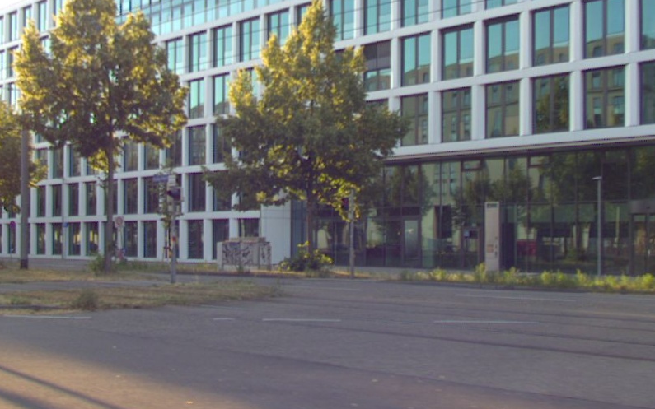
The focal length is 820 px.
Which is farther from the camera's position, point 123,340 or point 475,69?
point 475,69

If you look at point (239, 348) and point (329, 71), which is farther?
point (329, 71)

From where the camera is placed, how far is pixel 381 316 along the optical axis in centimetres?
1430

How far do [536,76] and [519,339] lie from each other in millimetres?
34676

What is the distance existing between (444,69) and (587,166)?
539 inches

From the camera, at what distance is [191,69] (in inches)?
2429

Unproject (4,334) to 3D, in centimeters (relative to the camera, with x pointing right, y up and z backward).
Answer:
(-471, -185, -1148)

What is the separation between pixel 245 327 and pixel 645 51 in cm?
3377

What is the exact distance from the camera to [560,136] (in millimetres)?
43003

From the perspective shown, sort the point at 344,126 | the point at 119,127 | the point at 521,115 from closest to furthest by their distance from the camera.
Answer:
1. the point at 119,127
2. the point at 344,126
3. the point at 521,115

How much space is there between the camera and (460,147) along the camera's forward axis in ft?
152

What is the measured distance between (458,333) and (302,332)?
84.2 inches

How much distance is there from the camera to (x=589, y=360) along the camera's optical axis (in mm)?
9299

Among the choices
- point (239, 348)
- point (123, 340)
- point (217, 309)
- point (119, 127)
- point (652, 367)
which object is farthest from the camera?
point (119, 127)

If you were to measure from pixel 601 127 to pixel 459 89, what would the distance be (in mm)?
7934

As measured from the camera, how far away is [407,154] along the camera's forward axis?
159 ft

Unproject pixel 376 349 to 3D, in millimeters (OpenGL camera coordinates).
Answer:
(572, -1702, -10042)

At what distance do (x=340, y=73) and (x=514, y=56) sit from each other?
40.2 ft

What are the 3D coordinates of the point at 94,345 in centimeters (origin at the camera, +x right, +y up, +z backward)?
(-304, -179, -1042)

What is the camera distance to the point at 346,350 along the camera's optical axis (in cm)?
1003

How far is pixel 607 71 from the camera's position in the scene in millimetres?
41999

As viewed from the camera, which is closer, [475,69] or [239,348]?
[239,348]

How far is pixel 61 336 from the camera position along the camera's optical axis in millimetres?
11200
